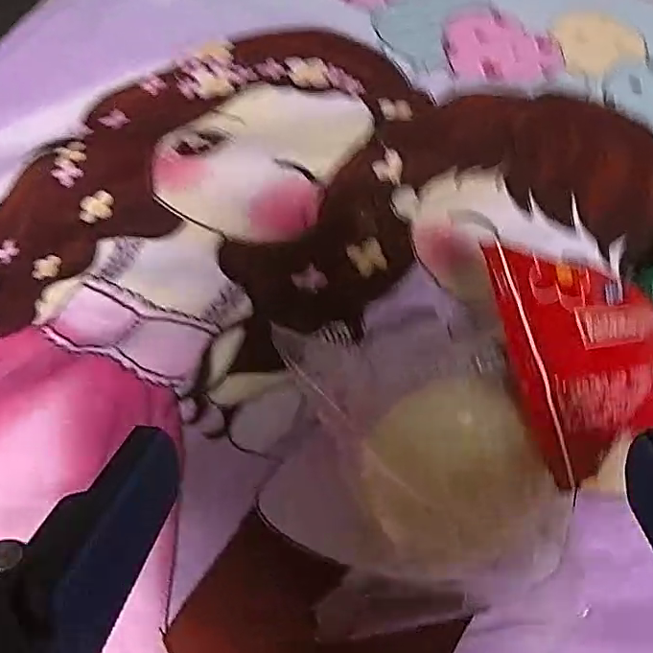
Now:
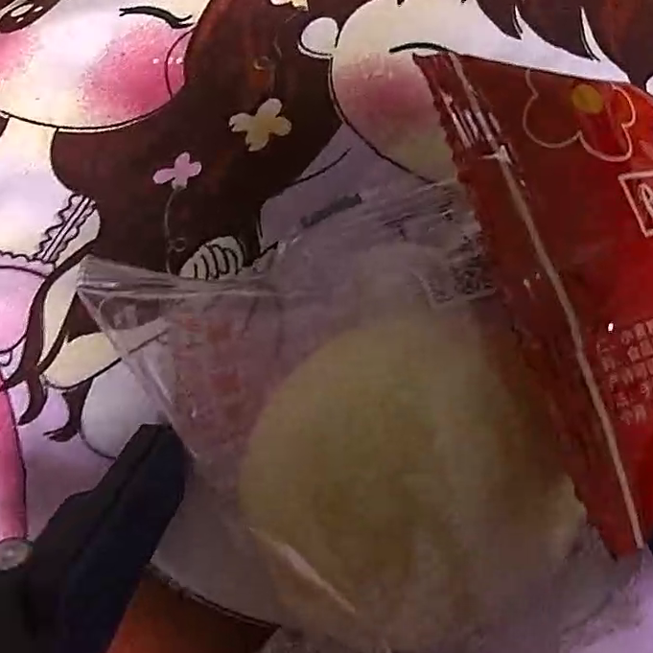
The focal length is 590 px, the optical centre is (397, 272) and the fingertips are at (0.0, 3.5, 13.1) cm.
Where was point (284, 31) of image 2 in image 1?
[382, 193]
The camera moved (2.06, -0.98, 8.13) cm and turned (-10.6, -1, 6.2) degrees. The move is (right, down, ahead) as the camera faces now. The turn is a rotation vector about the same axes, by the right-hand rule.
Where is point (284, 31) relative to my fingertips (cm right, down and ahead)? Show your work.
In image 1: (382, 193)
Lens distortion: too large to triangulate
Depth: about 13.6 cm
Right of the camera: about -2.8 cm
Down from the camera: about -6.0 cm
Offset = (right, down, depth) - fingertips = (-2.8, -6.0, 13.6) - (0.0, 3.5, 13.1) = (-2.8, -9.5, 0.5) cm
Would the fingertips close on that exact spot? no
